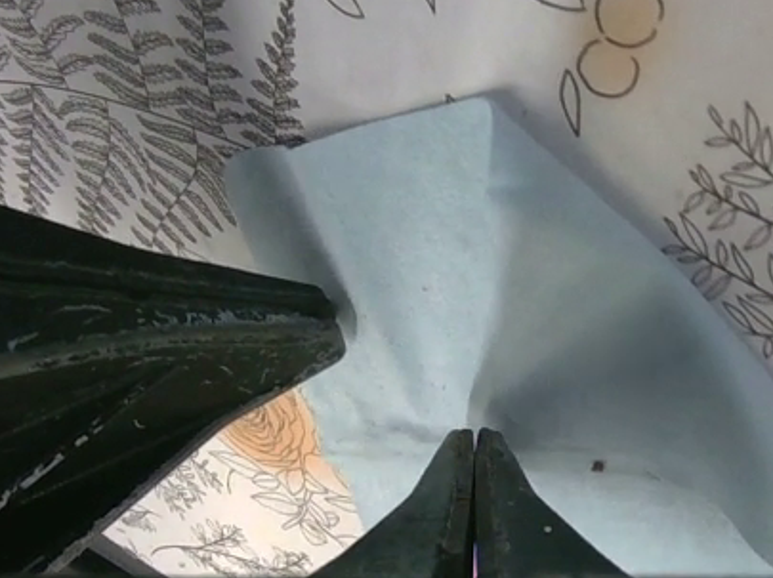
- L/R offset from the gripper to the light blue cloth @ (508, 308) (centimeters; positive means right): 0.7
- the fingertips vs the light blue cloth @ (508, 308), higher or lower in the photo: lower
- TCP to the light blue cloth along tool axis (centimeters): 1.2
